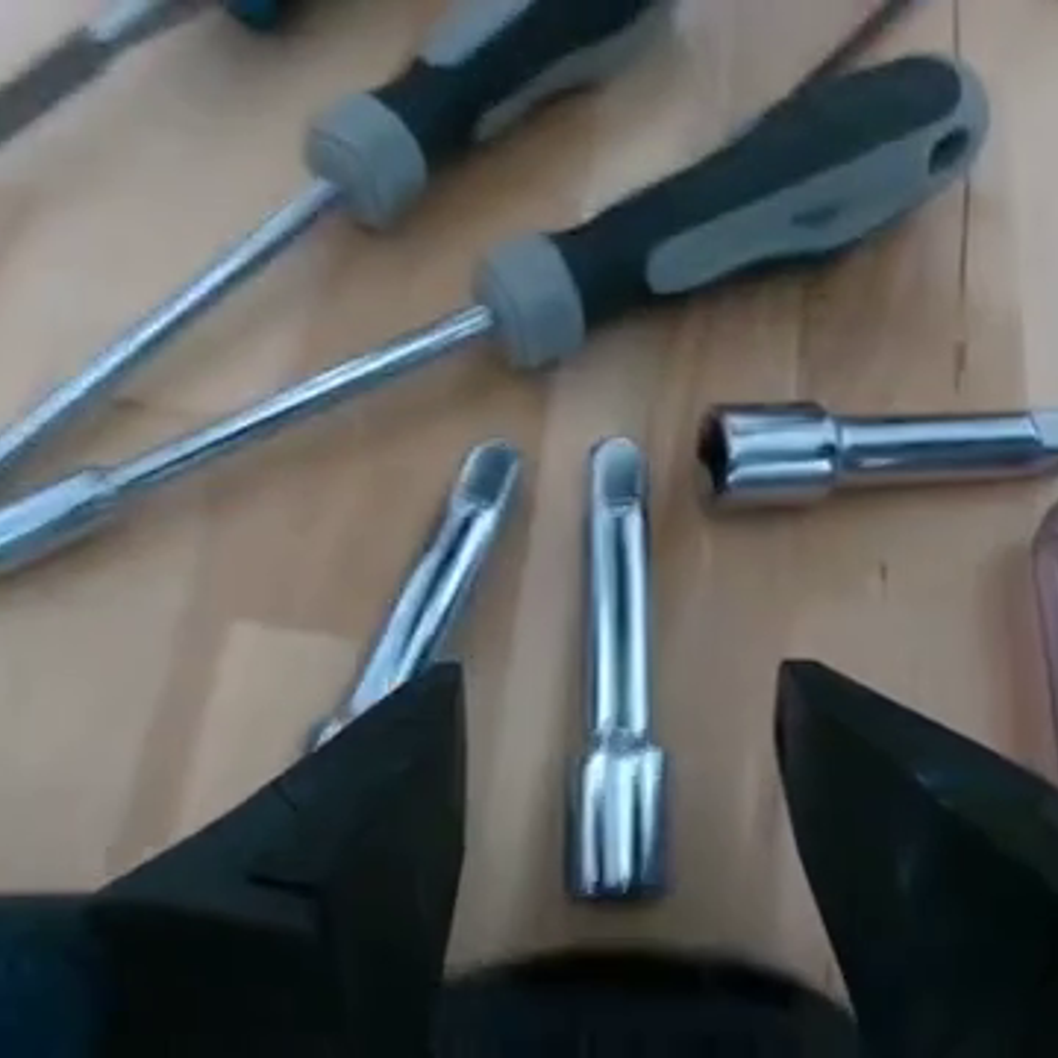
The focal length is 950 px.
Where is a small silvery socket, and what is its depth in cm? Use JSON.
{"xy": [618, 789], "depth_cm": 12.7}
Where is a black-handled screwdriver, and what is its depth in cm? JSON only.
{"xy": [853, 151], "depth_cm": 16.2}
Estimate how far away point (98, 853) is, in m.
0.132
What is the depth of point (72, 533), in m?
0.145
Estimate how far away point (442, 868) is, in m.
0.093
